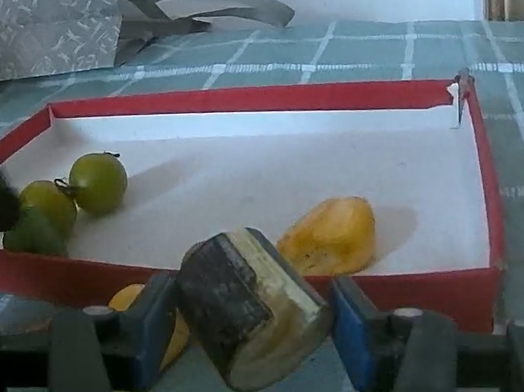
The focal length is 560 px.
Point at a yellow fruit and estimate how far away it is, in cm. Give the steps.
Position in the image: (96, 179)
Edges: (84, 155), (113, 210)
Span in the image = √((113 − 84)² + (210 − 155)²) = 62 px
Actual span ≈ 3.7 cm
Depth = focal length × actual span / span in the image = 560 × 3.7 / 62 = 33.4 cm
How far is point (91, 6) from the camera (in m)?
0.591
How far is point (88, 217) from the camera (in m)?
0.326
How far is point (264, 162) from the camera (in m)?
0.356
